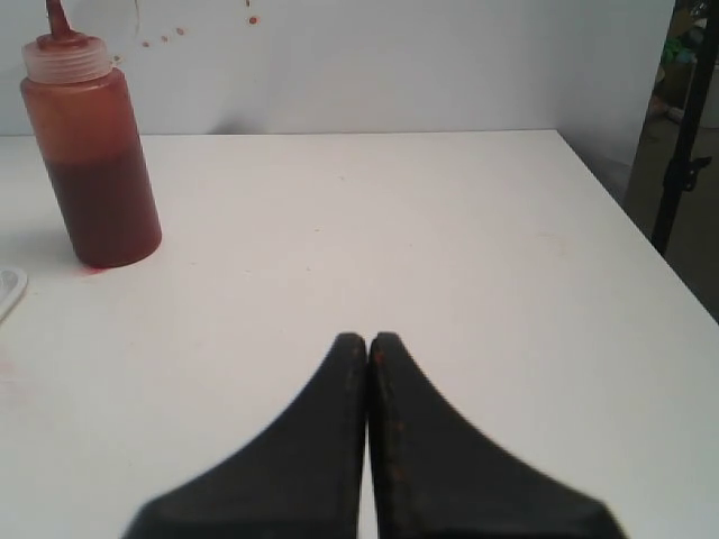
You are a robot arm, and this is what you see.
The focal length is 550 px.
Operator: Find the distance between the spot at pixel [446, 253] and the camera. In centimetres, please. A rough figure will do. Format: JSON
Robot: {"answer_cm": 48}
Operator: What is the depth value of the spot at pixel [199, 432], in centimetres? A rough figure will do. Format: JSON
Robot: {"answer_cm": 32}
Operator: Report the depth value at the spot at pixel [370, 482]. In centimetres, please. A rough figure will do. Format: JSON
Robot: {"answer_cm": 29}
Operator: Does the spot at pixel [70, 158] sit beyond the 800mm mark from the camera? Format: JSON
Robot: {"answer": false}
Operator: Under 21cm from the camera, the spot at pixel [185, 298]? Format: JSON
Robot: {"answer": false}
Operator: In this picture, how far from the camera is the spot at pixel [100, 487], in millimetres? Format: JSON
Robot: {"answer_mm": 292}
